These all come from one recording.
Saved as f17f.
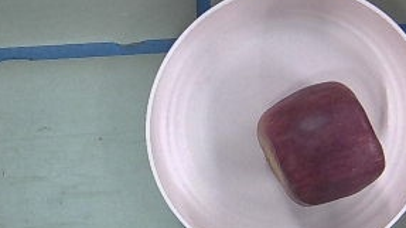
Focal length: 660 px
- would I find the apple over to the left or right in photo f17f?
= right
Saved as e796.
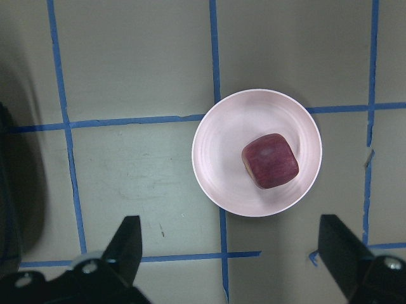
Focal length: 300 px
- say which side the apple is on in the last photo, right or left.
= right
